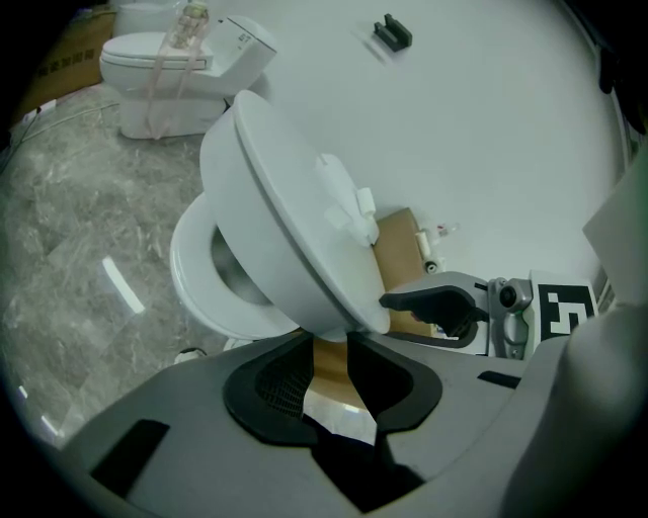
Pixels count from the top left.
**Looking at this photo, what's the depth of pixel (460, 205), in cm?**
63.9 centimetres

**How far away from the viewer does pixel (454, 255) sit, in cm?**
79.7 centimetres

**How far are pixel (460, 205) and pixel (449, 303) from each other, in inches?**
32.6 inches

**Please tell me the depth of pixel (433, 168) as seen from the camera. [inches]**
23.7 inches

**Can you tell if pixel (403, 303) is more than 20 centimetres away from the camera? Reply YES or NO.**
NO

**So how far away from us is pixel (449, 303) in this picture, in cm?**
13.4 centimetres

